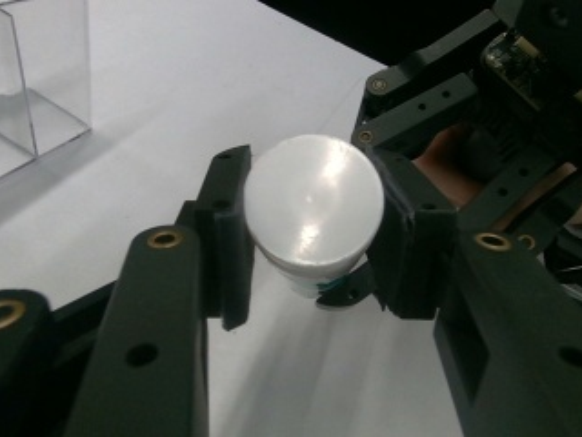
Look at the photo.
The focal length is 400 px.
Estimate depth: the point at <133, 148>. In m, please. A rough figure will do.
0.24 meters
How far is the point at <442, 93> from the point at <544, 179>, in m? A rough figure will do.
0.05 meters
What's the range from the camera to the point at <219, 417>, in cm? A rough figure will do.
16 centimeters
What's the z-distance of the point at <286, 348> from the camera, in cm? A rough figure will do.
19 centimeters
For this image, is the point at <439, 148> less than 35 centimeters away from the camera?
yes
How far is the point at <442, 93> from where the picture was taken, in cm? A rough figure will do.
15 centimeters
